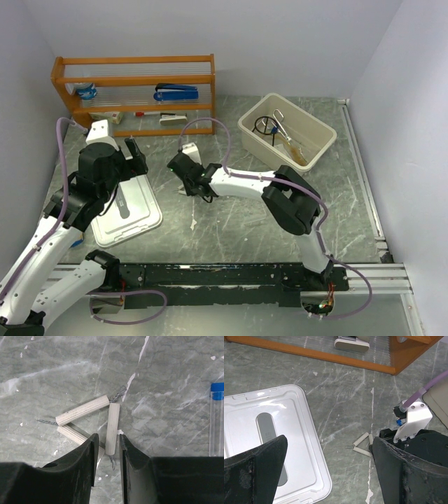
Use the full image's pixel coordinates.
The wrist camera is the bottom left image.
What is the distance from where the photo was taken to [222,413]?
0.160 meters

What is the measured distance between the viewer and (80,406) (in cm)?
15.1

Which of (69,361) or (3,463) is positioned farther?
(69,361)

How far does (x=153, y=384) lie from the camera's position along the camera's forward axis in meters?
0.155

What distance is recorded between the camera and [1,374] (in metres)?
0.154

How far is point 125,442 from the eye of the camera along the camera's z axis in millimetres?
119

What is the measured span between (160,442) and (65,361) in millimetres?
132

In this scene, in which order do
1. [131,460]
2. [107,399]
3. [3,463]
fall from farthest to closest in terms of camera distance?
[107,399], [131,460], [3,463]

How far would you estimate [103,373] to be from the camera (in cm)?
15.3

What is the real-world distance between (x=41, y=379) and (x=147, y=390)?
0.109m

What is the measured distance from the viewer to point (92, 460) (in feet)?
0.417

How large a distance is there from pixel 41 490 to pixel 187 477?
40mm

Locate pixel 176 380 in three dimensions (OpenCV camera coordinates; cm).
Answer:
(6.6, -4.0, 15.4)

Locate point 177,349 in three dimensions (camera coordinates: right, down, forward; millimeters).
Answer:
(65, -69, 148)

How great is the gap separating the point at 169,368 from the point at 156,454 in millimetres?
93

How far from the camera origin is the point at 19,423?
0.164 meters

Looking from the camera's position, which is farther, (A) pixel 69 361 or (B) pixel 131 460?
(A) pixel 69 361

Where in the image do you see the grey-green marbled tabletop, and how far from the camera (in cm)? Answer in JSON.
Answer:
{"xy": [173, 371], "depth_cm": 15.2}
